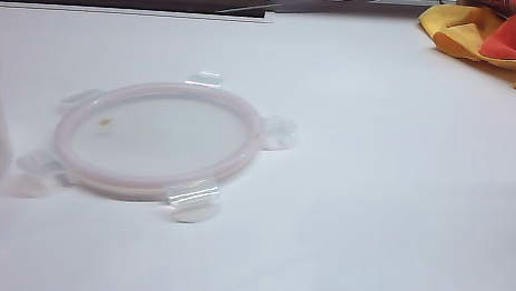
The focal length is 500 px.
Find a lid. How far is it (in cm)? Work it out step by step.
Location: (135, 142)
Edges: (59, 156), (261, 123)
Size in the image = √((261 - 59)² + (156 - 123)²) = 205 px
True size ≈ 15.5 cm
Distance = focal length × true size / size in the image = 500 × 15.5 / 205 = 37.8 cm
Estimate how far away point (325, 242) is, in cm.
31.9
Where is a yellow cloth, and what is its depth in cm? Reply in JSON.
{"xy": [458, 28], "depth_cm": 64.3}
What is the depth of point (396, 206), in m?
0.356
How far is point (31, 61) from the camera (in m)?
0.506
